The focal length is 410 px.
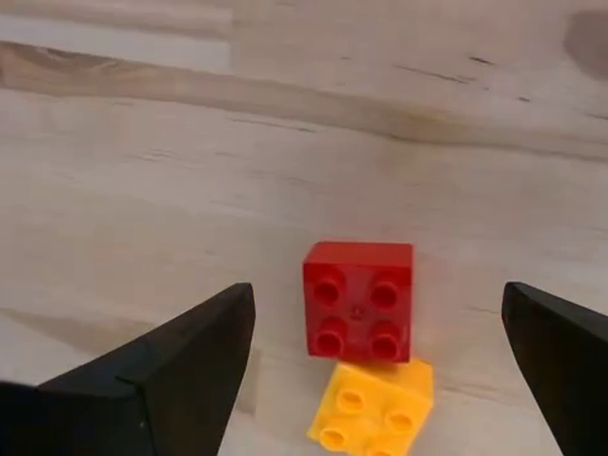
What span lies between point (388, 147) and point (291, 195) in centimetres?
3.5

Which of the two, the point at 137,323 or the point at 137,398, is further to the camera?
the point at 137,323

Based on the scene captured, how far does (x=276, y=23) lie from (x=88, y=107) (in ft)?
0.23

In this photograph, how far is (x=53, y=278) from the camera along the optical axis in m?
0.17

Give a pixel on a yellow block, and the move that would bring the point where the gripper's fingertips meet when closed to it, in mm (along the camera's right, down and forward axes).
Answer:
(371, 403), offset (0, 36, 20)

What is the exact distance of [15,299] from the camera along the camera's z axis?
0.591 ft

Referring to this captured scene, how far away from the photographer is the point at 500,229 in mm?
120

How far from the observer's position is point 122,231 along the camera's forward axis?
0.16 meters

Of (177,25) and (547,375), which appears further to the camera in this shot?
(177,25)

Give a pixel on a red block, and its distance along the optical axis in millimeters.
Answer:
(359, 302), 120 millimeters

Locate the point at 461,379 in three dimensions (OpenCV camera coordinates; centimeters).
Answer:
(5.5, 5.3, 13.8)

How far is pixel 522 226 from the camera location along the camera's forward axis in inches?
4.65

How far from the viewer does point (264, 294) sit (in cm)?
14.9

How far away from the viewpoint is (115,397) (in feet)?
0.18

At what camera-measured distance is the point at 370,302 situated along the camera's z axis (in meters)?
0.12

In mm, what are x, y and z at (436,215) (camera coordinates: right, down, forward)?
(41, -4, 124)

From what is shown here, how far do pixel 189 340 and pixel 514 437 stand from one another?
12.7 centimetres

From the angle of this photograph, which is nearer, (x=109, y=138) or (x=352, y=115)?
(x=352, y=115)
